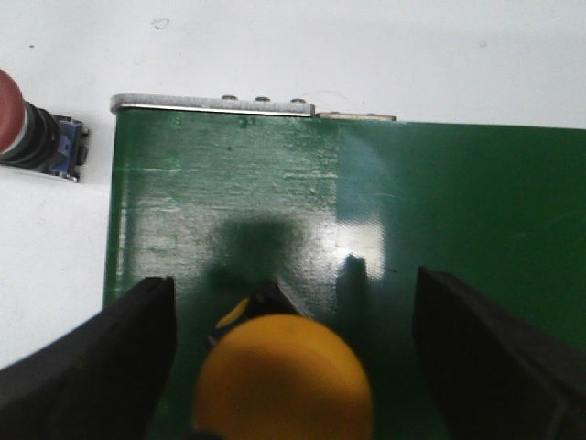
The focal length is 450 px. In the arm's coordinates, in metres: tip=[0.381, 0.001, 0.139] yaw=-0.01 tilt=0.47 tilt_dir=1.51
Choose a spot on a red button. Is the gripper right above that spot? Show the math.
Red button: pixel (11, 96)
Going straight down, the gripper lands at: (292, 329)
Offset right in the picture: about -0.105 m
Offset up in the picture: about 0.073 m
Picture right, in the arm's axes = (cos(yaw), sin(yaw)) = (cos(-0.01), sin(-0.01)) = (1.000, -0.010)
Picture up, in the arm's axes = (-sin(yaw), cos(yaw)) = (0.010, 1.000)
Move = offset right * picture right + offset up * picture up = -0.105 * (1.000, -0.010) + 0.073 * (0.010, 1.000) = (-0.104, 0.074) m
Goal = tip + move = (0.381, 0.001) + (-0.104, 0.074) = (0.277, 0.075) m
Length of the move = sqrt((-0.104)^2 + 0.074^2) = 0.128 m
Lined up (within 0.02 m)? 0.128 >= 0.02, so no
